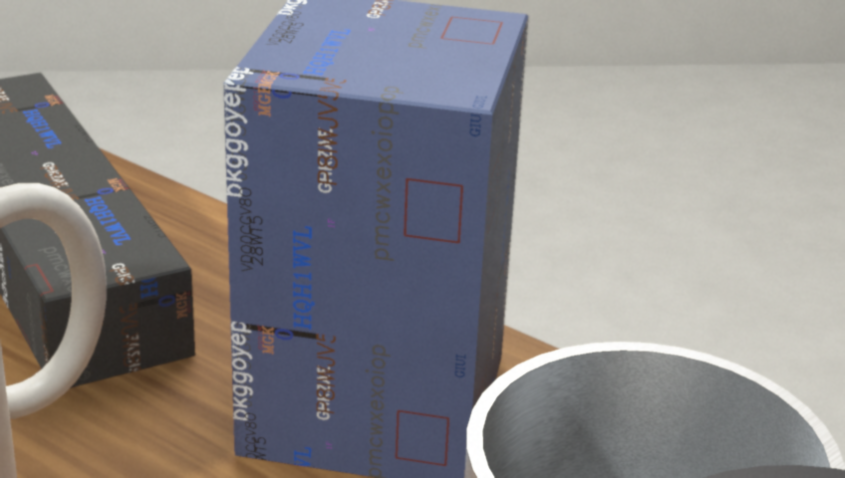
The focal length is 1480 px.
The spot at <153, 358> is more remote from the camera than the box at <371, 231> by 0.3 feet.
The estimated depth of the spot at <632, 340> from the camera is 6.7 feet.
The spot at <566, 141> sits 8.5 feet from the camera.
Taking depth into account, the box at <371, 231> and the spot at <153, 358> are 0.4 feet apart.
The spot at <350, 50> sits 1.4 feet from the camera.
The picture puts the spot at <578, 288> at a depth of 7.1 feet.
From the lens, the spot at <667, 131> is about 8.6 feet away.
